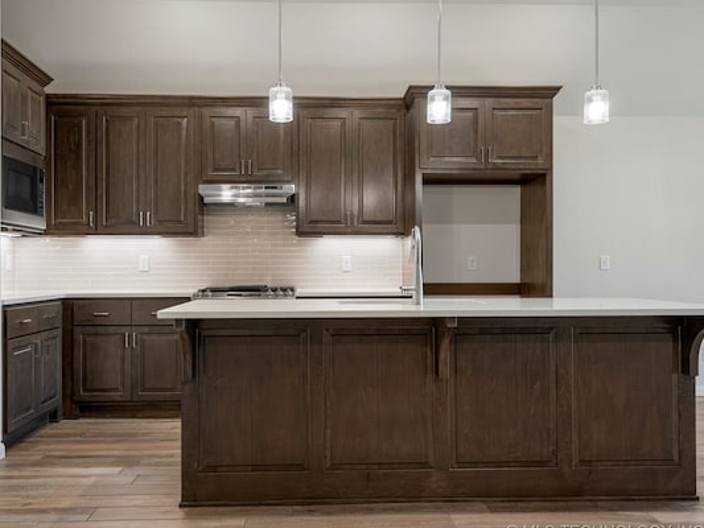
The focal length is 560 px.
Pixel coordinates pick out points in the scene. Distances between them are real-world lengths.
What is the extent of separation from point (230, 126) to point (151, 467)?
2700mm

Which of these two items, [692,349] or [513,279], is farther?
[513,279]

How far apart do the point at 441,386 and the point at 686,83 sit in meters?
3.78

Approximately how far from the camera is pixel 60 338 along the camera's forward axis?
4.07m

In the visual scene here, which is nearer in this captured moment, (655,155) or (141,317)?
(141,317)

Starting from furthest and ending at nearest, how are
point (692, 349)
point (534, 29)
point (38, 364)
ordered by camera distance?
point (534, 29)
point (38, 364)
point (692, 349)

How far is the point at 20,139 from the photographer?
147 inches

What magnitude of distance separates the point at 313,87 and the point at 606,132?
8.42 ft

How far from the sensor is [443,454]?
265 centimetres

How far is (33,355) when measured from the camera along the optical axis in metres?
3.65

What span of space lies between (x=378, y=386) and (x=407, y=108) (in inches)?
108

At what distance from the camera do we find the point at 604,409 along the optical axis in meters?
2.71

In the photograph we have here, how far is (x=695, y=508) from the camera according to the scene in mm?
2648

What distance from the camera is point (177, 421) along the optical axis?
415 centimetres

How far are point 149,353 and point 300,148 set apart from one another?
6.61 ft

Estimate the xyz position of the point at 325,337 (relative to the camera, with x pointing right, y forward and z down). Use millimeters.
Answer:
(-124, 2601, 341)

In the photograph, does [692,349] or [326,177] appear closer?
[692,349]

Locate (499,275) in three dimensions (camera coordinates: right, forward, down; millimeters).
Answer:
(1283, 4947, 98)

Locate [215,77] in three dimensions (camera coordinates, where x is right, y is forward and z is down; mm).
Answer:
(-1133, 4620, -1555)

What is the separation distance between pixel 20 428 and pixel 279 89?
272cm

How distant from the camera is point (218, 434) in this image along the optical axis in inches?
101

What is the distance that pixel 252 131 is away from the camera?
14.9 ft

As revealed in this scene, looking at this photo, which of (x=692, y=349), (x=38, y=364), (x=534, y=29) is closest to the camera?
(x=692, y=349)
